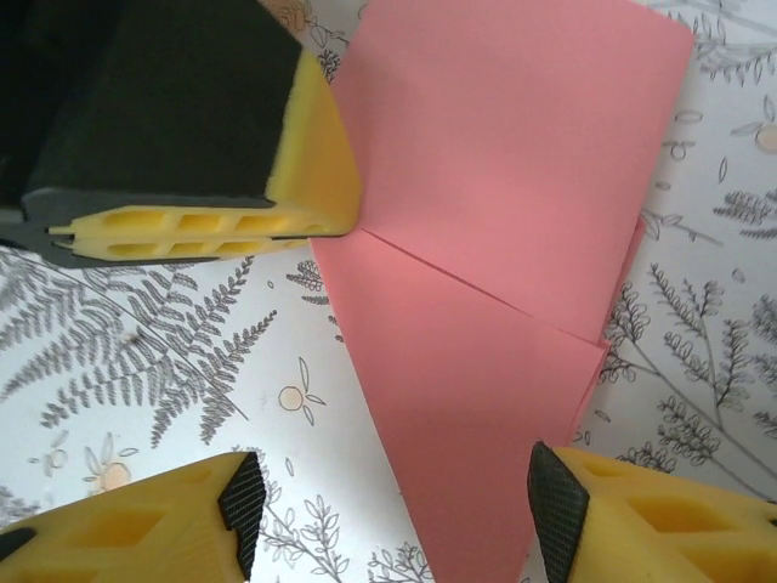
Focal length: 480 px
**Question:** How much left-right adjustment before the fingers are lined up with the pink paper at pixel (505,120) (cm)?
**Answer:** Around 3 cm to the right.

**Question:** With 10 cm more along my pointing direction, would I still be short of the pink paper at pixel (505,120)? (yes/no)
**Answer:** no

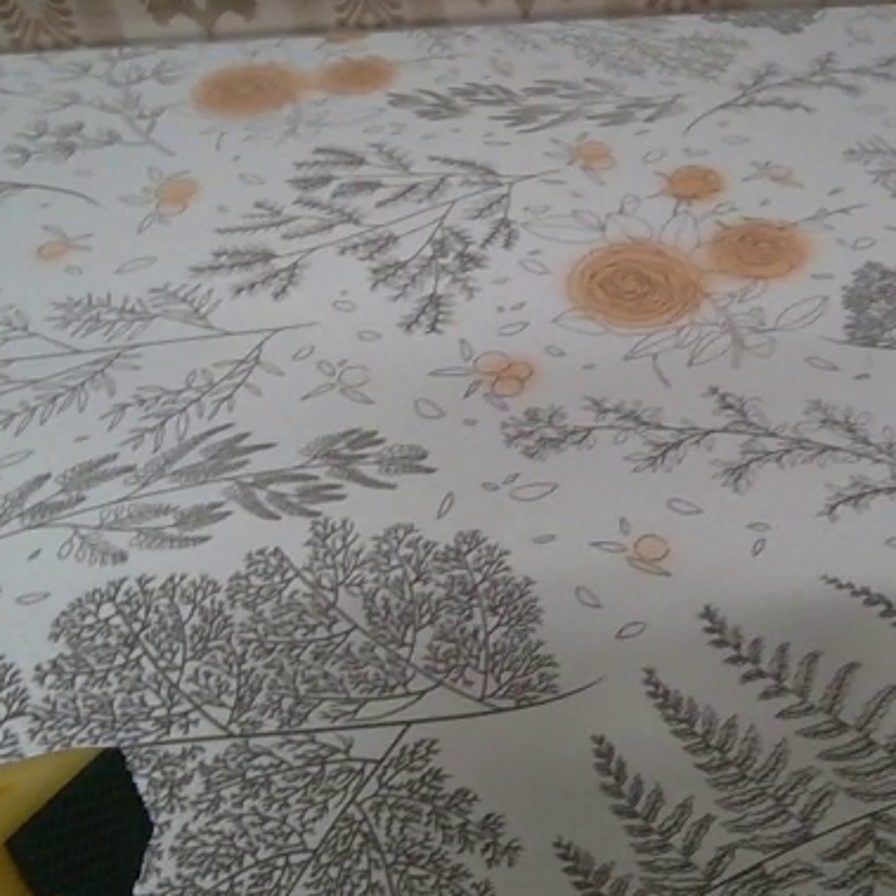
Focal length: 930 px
**Question:** With 30 cm more along my pointing direction, would I still be short of the sheet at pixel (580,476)? (yes/no)
**Answer:** no

